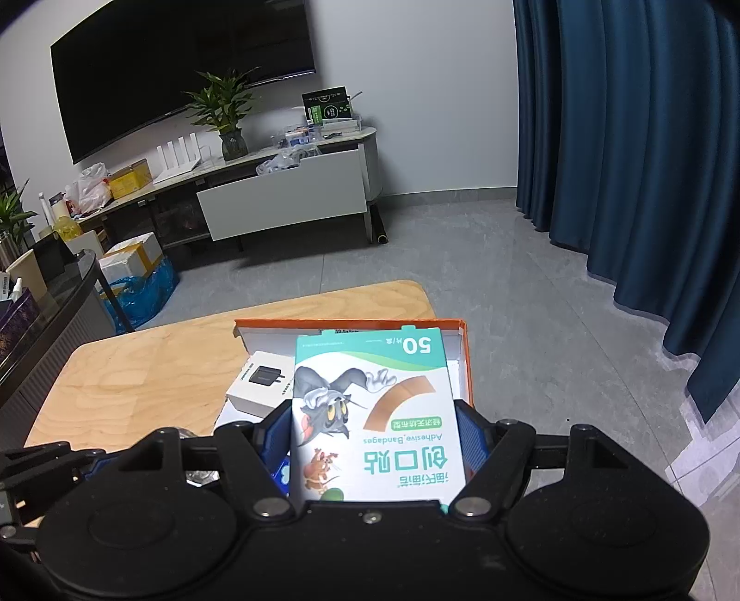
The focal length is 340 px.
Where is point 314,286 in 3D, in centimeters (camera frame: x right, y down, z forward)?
(-20.6, -13.6, 118.9)

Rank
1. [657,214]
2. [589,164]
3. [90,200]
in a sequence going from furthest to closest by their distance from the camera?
[90,200] > [589,164] > [657,214]

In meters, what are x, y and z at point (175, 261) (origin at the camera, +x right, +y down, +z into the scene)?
(-1.024, -0.331, 1.549)

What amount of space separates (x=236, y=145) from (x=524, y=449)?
4.813 ft

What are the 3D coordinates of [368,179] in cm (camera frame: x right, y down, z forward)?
(-1.8, -52.5, 115.9)

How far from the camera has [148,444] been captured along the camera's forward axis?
7.4 centimetres

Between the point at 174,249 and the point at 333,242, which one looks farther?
the point at 174,249

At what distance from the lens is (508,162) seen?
1.494m

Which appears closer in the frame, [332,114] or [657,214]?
[657,214]

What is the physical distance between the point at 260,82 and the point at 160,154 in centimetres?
60.2

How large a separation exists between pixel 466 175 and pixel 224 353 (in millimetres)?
1551

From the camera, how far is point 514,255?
47.71 inches

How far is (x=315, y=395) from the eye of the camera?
0.131m

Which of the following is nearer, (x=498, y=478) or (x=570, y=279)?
(x=498, y=478)

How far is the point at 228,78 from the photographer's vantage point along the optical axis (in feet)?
3.343

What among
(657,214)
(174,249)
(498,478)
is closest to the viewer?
(498,478)

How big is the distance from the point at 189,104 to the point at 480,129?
4.457 ft

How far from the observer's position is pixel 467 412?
0.122 meters

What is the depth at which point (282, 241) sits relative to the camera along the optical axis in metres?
1.510

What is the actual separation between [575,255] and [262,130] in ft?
4.812

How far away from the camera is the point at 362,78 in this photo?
123.0 cm

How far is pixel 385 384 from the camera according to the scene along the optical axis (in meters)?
0.133

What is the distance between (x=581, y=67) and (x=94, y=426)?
149.6 centimetres
